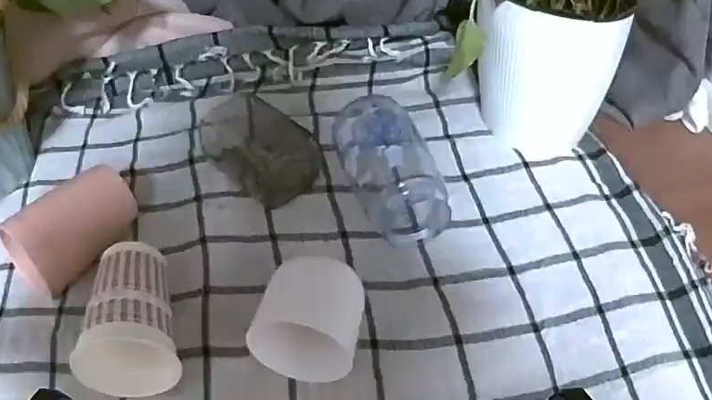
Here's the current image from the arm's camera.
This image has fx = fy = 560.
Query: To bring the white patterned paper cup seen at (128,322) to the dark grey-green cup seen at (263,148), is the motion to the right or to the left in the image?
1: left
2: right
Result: 2
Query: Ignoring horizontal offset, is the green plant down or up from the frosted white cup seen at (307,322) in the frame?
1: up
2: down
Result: 1
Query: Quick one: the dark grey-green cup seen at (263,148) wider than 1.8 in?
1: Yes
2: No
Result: 1
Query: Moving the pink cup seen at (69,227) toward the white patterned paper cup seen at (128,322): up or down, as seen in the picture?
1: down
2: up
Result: 1
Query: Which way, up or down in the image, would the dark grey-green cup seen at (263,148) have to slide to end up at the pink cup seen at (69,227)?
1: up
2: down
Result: 2
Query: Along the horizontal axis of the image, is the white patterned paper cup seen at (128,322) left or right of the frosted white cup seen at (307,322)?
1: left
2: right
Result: 1
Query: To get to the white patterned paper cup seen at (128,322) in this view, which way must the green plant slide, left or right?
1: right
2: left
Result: 2
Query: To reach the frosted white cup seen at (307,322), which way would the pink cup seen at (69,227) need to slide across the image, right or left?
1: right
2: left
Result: 1
